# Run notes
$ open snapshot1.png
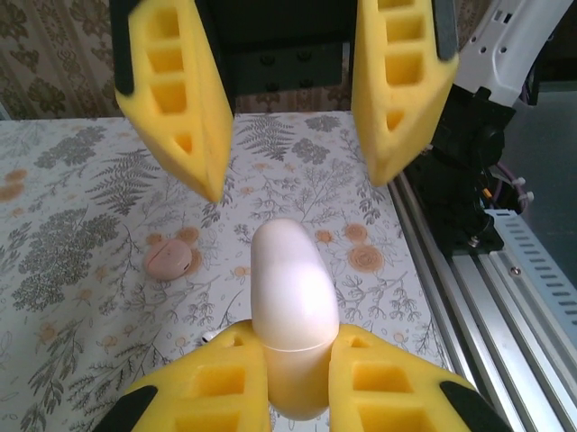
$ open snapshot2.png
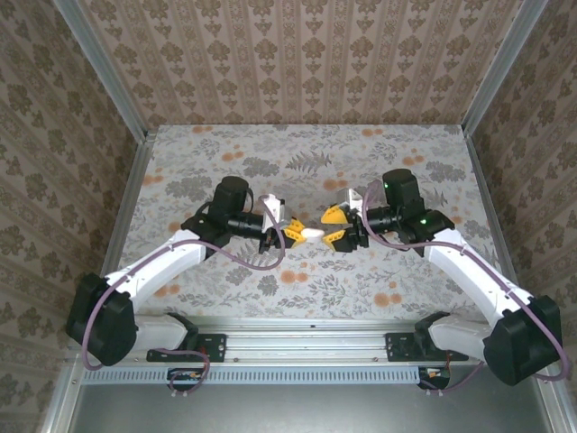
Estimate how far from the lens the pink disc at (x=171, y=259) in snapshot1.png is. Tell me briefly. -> 37.2 centimeters from the camera.
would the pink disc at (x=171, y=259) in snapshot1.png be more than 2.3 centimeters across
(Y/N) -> Y
